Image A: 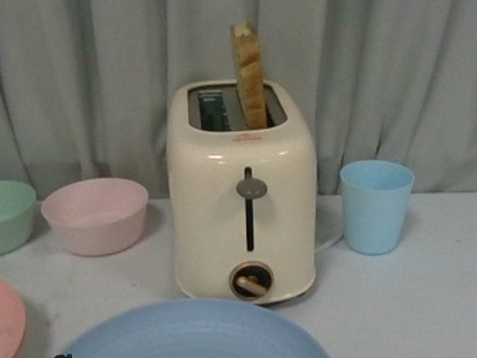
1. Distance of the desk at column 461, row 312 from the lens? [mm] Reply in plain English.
Somewhere near 523 millimetres.
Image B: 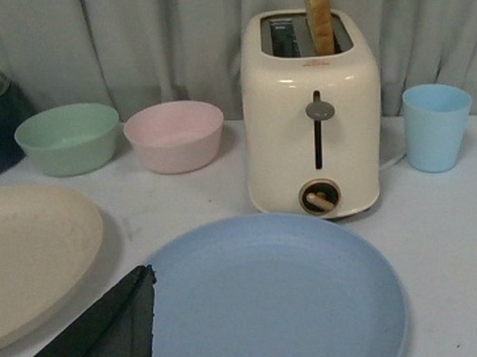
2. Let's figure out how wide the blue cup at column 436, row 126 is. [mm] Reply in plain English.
The blue cup at column 436, row 126: about 66 millimetres.
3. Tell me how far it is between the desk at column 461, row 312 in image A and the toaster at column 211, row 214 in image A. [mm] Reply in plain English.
253 millimetres or so.
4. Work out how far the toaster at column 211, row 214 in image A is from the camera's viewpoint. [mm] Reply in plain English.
It's 471 millimetres away.
